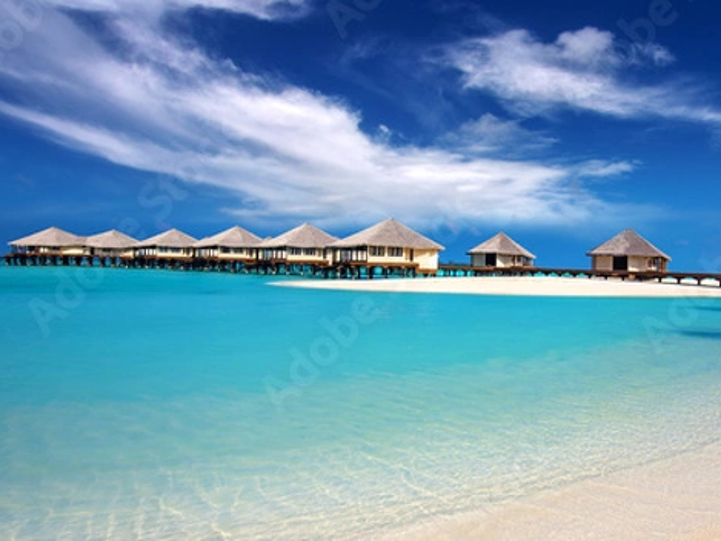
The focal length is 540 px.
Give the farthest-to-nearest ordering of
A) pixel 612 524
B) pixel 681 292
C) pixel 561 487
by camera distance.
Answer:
pixel 681 292, pixel 561 487, pixel 612 524

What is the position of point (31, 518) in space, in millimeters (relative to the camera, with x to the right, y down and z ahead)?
(-2342, 1775, 4031)

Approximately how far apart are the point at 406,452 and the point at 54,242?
225 feet

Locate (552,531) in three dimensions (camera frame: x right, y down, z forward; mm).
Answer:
(1243, 1685, 3428)

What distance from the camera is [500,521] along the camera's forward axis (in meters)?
3.64

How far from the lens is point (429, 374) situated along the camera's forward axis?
9052 mm

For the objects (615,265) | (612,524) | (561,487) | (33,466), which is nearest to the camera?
(612,524)

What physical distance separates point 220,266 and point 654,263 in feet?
138

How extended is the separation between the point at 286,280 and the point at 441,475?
3800cm

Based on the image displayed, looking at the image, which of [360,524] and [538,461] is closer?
[360,524]

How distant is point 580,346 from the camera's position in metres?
12.2

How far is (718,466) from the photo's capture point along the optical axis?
4496mm

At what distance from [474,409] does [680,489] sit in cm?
297

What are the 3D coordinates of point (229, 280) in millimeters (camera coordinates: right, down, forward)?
(-10249, 797, 43503)

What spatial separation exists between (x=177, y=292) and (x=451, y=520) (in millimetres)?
28282

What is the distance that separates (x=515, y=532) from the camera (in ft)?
11.3

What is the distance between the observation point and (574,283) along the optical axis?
35.7 m

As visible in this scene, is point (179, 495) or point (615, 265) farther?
point (615, 265)

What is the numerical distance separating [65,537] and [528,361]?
8335 mm

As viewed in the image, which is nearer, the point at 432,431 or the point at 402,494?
the point at 402,494

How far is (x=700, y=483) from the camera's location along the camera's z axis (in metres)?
4.12

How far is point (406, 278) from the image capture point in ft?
137

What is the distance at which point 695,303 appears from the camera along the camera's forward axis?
25599 millimetres
